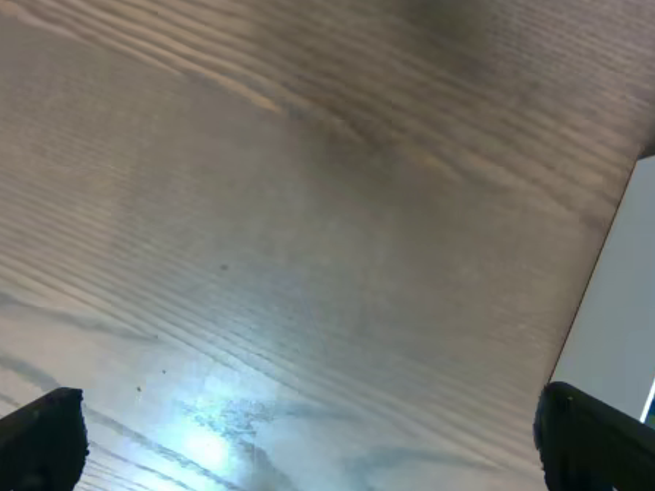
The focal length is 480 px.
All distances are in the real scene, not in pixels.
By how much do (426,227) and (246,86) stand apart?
16.1cm

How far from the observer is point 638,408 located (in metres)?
0.253

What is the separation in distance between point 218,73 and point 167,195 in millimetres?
93

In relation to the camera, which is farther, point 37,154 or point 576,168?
point 576,168

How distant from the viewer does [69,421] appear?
8.9 centimetres

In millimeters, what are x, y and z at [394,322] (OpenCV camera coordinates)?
(46, 54, 336)

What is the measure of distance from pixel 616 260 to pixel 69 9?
41.6cm

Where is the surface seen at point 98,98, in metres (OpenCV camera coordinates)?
(-0.162, -0.104, 0.325)

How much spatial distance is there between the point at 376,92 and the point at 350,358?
7.40 inches

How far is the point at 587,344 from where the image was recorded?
318mm

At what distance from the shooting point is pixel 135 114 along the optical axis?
32.7cm

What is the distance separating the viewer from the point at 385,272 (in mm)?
336

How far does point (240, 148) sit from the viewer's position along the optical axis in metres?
0.331

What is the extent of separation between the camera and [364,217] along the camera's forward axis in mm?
335

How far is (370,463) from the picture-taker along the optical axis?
13.13 inches

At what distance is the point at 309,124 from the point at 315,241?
8.2 centimetres

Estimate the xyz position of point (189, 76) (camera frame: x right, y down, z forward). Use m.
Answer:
(-0.098, -0.119, 0.329)

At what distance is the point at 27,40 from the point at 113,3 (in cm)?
6.7

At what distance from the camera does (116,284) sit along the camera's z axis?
1.064ft
